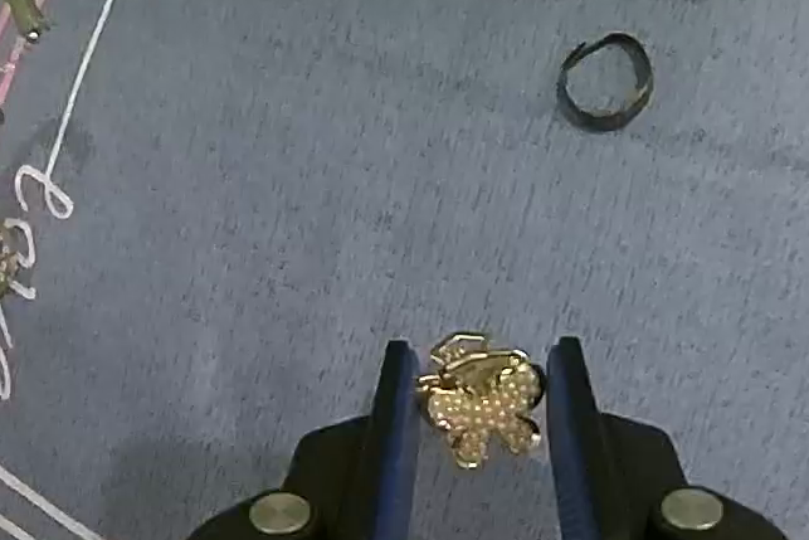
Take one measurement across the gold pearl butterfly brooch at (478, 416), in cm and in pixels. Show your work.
Real span ≈ 2.4 cm
Edge pixels: (478, 332), (478, 467)
Apparent span = 467 - 332 = 135 px
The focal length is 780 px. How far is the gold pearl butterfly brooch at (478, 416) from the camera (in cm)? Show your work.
Depth = focal length · real span / apparent span = 780 · 2.4 / 135 = 13.9 cm
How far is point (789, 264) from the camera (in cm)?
15.0
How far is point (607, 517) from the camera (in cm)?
8.1
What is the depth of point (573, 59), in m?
0.169
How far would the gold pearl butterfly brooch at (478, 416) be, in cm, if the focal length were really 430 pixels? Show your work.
Depth = focal length · real span / apparent span = 430 · 2.4 / 135 = 7.6 cm
